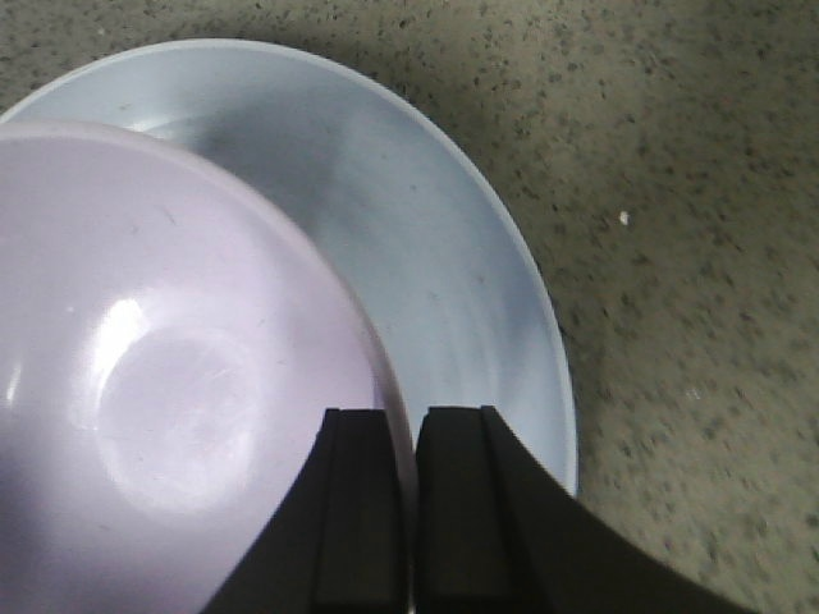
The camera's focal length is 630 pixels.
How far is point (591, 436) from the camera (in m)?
0.178
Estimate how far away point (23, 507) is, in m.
0.158
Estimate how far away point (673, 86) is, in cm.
18.2
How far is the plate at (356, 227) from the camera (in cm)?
18.1
